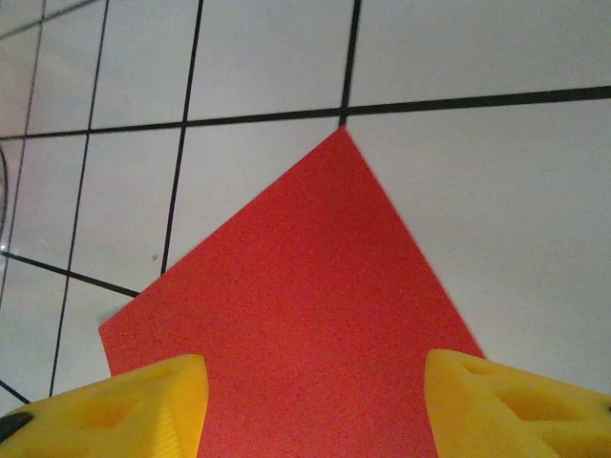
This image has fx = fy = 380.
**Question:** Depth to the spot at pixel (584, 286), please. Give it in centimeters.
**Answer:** 11.1cm

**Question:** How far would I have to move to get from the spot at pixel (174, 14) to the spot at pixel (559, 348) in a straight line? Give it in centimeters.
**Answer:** 25.4cm

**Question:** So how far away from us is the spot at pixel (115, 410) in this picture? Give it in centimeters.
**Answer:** 7.1cm

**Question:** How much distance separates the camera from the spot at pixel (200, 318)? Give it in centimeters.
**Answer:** 19.1cm

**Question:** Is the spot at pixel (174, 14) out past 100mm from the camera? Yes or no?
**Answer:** Yes

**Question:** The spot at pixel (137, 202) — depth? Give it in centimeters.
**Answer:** 22.7cm

